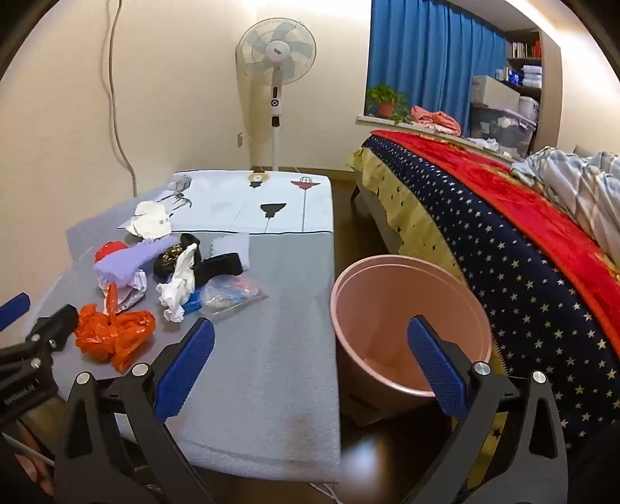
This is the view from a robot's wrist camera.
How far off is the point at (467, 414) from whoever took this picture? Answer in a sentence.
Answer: The range from the camera to the point at (467, 414) is 4.4 centimeters.
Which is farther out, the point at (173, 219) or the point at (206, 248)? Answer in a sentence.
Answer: When the point at (173, 219) and the point at (206, 248) are compared by camera distance, the farther is the point at (173, 219).
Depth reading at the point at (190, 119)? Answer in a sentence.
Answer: The distance between the lens and the point at (190, 119) is 66.6 centimeters.
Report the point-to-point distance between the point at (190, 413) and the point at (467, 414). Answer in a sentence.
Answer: The point at (190, 413) and the point at (467, 414) are 21.0 centimeters apart.
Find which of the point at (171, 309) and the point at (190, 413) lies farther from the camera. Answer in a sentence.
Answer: Comparing the point at (171, 309) with the point at (190, 413), the object at greater depth is the point at (171, 309).
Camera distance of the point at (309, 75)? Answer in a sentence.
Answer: In camera coordinates, the point at (309, 75) has a depth of 123.5 centimeters.
